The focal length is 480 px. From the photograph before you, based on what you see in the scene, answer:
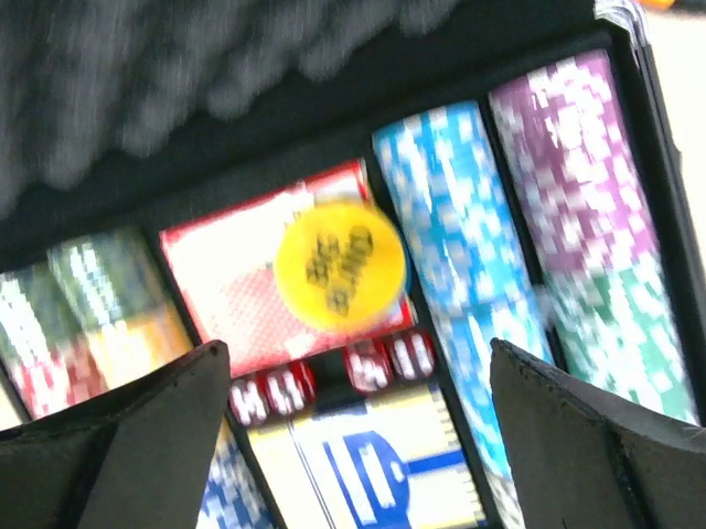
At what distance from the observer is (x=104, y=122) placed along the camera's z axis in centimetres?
14.6

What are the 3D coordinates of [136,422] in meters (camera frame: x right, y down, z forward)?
(-0.039, 0.029, 0.087)

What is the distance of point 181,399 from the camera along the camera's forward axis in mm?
108

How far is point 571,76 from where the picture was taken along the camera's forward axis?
0.15 meters

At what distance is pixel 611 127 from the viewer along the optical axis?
15.0 cm

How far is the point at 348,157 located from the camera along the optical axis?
0.583ft

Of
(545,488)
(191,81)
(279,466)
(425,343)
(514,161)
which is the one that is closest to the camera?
(545,488)

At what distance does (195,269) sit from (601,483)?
16.5 centimetres

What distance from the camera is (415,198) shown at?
16.4 centimetres

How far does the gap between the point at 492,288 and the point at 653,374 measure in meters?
0.06

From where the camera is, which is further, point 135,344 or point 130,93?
point 135,344

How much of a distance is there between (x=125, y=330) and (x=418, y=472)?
0.14m

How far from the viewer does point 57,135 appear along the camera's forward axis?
146 mm

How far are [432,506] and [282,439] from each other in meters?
0.07

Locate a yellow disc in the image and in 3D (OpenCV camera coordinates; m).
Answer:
(340, 266), at (-0.005, 0.001, 0.180)

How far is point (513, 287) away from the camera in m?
0.17

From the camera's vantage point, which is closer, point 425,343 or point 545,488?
point 545,488

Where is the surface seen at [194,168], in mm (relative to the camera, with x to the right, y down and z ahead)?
(-58, -35, 177)
